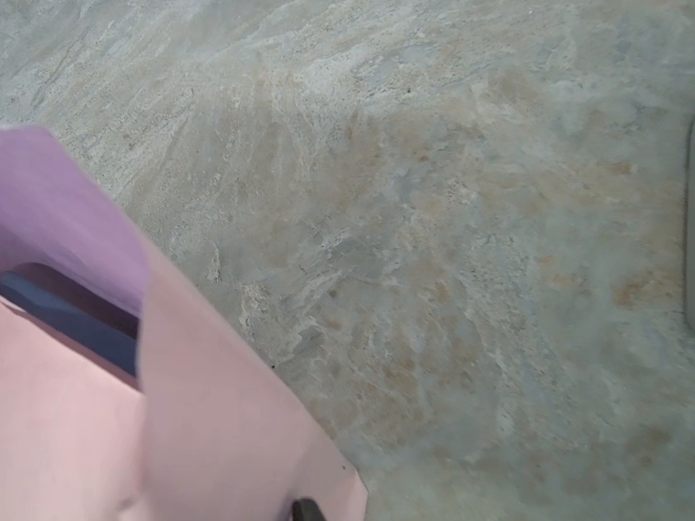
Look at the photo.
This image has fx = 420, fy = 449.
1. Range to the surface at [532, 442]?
Approximately 8.3 inches
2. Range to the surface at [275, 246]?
Approximately 10.5 inches
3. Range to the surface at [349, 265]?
Approximately 10.1 inches
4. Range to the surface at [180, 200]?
Approximately 11.5 inches
